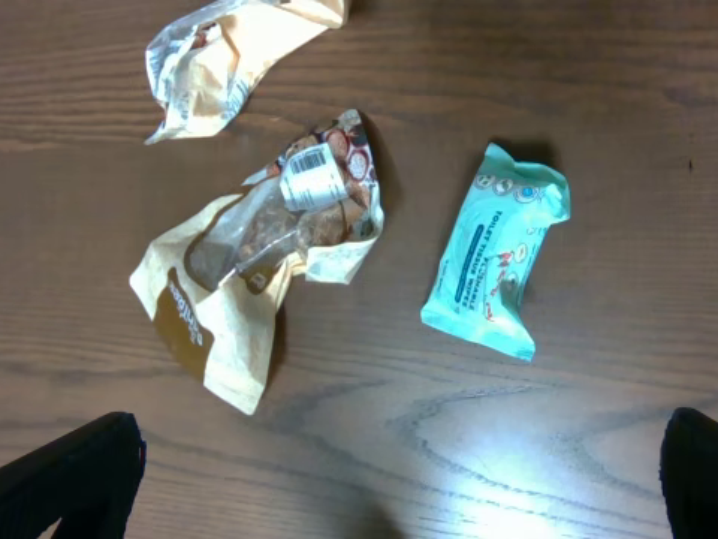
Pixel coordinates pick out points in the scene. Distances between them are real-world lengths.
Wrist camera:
From pixel (105, 108) to pixel (275, 348) it is 0.243 m.
From pixel (482, 273) to pixel (678, 322) it is 0.134 m.
From pixel (343, 169) to pixel (204, 148) it is 0.124 m.
Pixel (105, 108) appears at a camera distance of 0.402 m.
Ranking pixel (678, 322) and pixel (204, 148) by depth, the farther comes out as pixel (204, 148).
